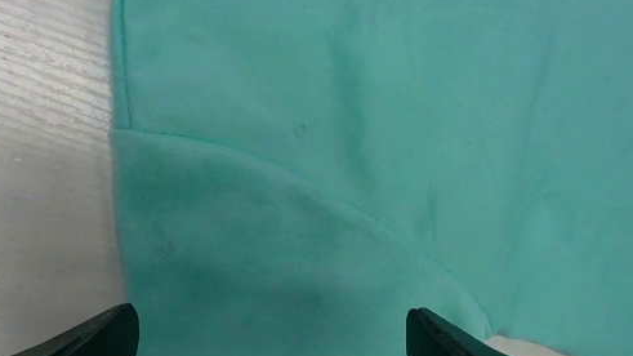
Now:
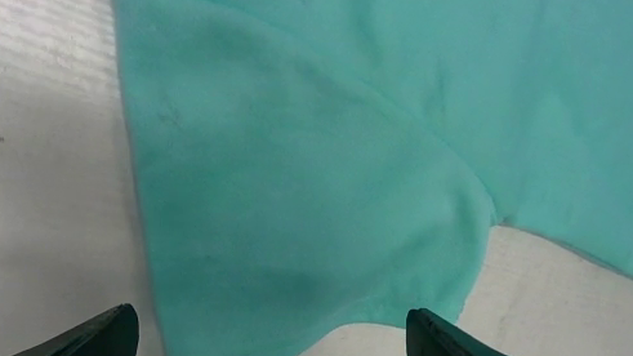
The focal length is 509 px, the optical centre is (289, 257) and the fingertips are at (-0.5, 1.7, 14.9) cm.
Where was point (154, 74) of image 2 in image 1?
[148, 209]
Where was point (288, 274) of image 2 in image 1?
out of view
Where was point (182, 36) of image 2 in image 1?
[177, 175]
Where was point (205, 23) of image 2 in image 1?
[200, 162]
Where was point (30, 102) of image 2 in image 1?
[25, 238]
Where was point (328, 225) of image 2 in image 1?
[321, 344]
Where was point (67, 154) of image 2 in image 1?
[60, 286]
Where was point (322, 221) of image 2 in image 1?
[316, 341]
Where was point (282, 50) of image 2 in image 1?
[276, 182]
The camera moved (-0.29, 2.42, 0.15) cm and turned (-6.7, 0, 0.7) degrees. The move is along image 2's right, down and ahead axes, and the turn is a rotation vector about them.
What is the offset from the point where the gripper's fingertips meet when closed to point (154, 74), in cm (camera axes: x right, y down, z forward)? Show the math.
In image 1: (148, 209)
Lens distortion: small
With the camera's turn undone = (148, 209) rotated by (6.7, 0, -0.7) degrees = (145, 150)
Shift in y = 150 - 74 = 76 px
Pixels from centre = 150 - 257 = -107 px
Depth = (focal length * move down - pixels from centre * move ahead) / shift = (509 * 2.42 - (-107) * 0.15) / 76 = (1231.78 - (-16.05)) / 76 = 1247.83 / 76 = 16.4 cm
Right of the camera = (x - centre x) * depth / focal length = (154 - 289) * 16.4 / 509 = -4.3 cm
Down from the camera = (y - centre y) * depth / focal length = (74 - 257) * 16.4 / 509 = -5.9 cm
From the fingertips = (right, down, depth) - fingertips = (-4.3, -5.9, 16.4) - (-0.5, 1.7, 14.9) = (-3.8, -7.6, 1.5) cm
Would closing now pinch that exact spot? no
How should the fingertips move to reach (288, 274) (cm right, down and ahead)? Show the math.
In image 1: out of view, so can't triangulate
Depth by eye ≈ 20.3 cm
Right of the camera = (x - centre x) * depth / focal length = (288 - 289) * 20.3 / 509 = 0.0 cm
Down from the camera = (y - centre y) * depth / focal length = (274 - 257) * 20.3 / 509 = 0.7 cm
From the fingertips = (right, down, depth) - fingertips = (0.0, 0.7, 20.3) - (-0.5, 1.7, 14.9) = (0.5, -1.0, 5.4) cm
Would closing now pinch that exact spot? no
